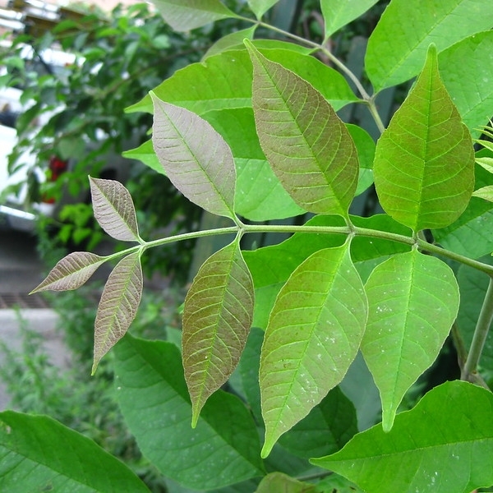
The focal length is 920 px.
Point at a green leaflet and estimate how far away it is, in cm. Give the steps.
Position in the image: (311, 338)
Endpoints: (264, 456), (347, 242)
Apparent span = √((347 - 264)² + (456 - 242)²) = 230 px
Physical span ≈ 7.9 cm
Depth = focal length · physical span / apparent span = 920 · 7.9 / 230 = 31.6 cm
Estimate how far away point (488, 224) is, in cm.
40.7
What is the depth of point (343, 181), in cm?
33.5
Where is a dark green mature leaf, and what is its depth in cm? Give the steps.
Position in the image: (237, 79)
Endpoints: (127, 108), (336, 71)
Apparent span = √((336 - 127)² + (108 - 71)²) = 212 px
Physical span ≈ 9.9 cm
Depth = focal length · physical span / apparent span = 920 · 9.9 / 212 = 43.0 cm
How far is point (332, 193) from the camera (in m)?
0.337
